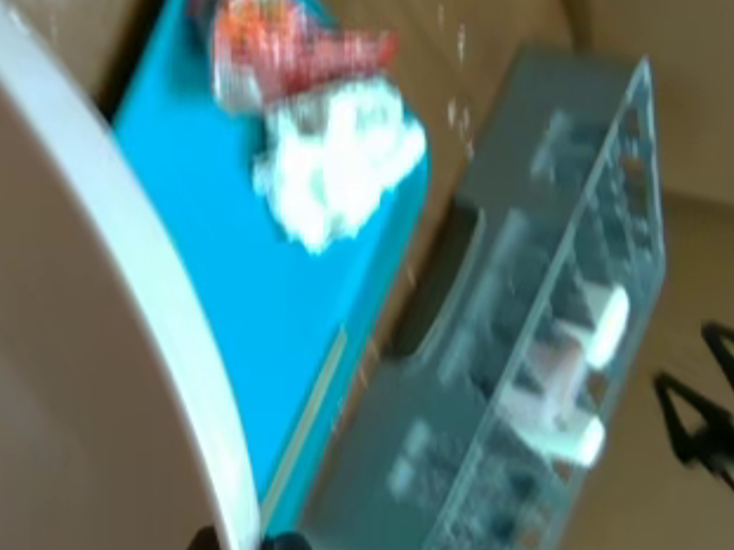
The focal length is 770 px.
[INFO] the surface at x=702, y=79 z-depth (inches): 33.1
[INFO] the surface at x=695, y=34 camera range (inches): 29.8
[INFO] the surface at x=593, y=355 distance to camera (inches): 35.6
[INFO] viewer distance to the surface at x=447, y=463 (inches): 23.7
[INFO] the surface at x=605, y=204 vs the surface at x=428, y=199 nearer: surface at x=428, y=199
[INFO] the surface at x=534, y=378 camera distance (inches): 31.6
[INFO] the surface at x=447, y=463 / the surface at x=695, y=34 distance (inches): 18.2
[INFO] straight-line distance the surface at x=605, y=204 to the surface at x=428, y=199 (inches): 10.3
